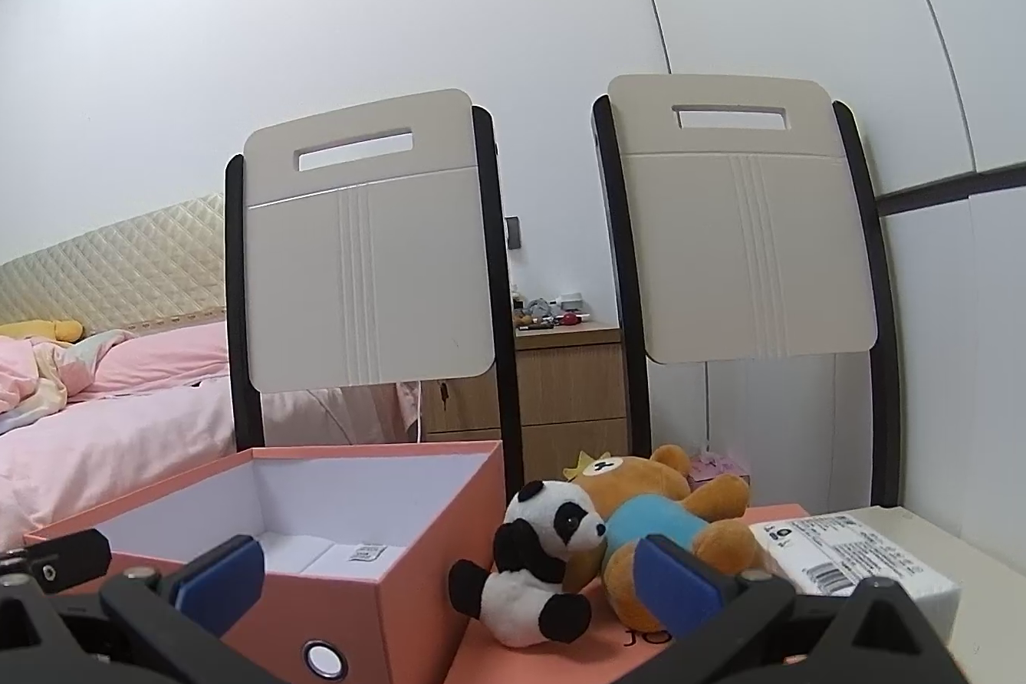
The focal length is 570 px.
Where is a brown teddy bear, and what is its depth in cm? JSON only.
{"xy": [639, 496], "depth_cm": 38.6}
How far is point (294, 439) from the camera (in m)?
0.82
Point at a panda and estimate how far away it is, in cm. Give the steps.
Location: (550, 524)
Endpoints: (490, 631), (595, 511)
Size in pixels = √((595 − 490)² + (631 − 511)²) = 159 px
True size ≈ 9.6 cm
Depth = focal length × true size / size in pixels = 570 × 9.6 / 159 = 34.4 cm
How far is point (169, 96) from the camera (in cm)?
152.0
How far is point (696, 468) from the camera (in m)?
1.23
